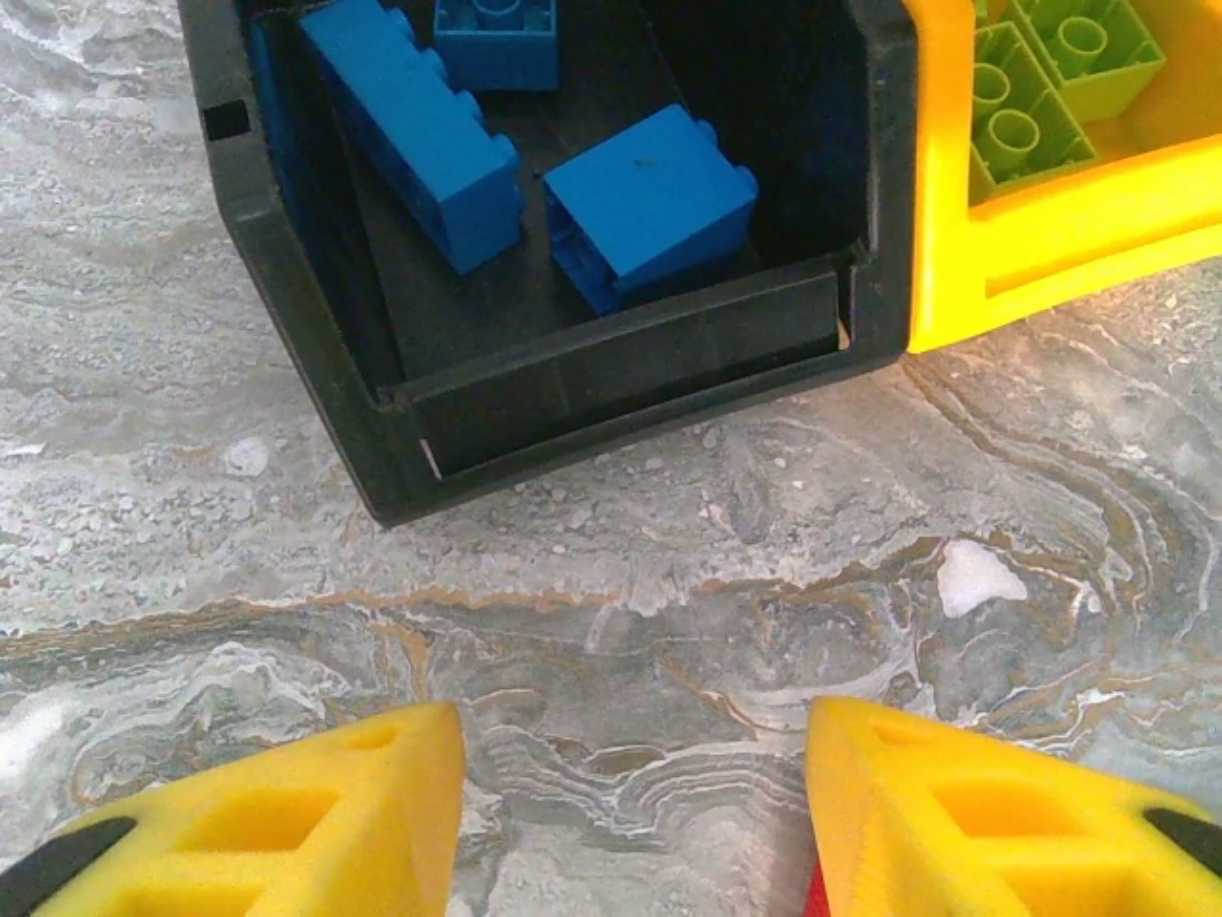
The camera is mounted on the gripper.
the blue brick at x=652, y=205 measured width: 1.4 in
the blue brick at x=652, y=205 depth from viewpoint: 6.6 in
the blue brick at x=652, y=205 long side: 2.0 in
